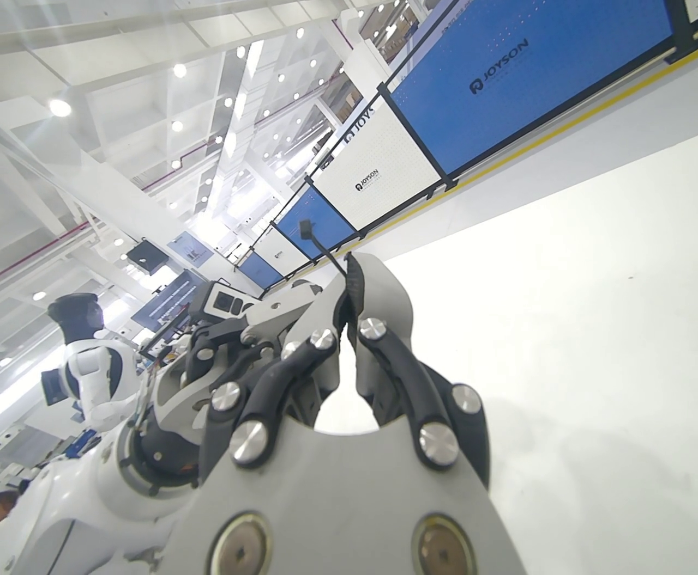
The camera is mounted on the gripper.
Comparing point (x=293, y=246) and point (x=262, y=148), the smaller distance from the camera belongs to point (x=293, y=246).
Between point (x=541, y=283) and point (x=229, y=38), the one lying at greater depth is point (x=229, y=38).
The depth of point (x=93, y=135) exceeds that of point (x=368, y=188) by 1.96m.
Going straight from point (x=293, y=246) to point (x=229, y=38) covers 5.12m.
